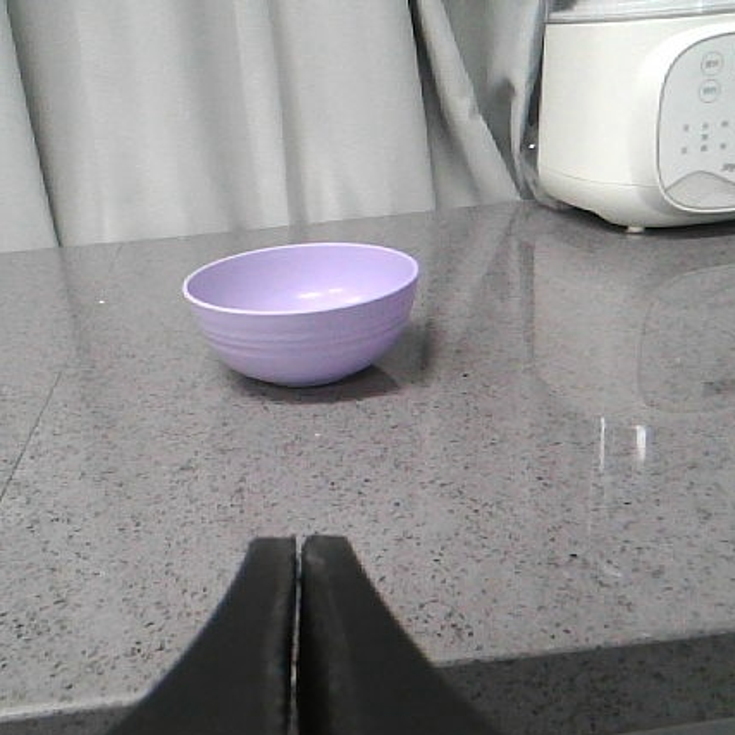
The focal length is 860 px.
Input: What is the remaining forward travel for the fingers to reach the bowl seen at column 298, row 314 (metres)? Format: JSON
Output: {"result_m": 0.304}
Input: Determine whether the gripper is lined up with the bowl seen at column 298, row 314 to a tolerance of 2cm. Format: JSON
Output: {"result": false}
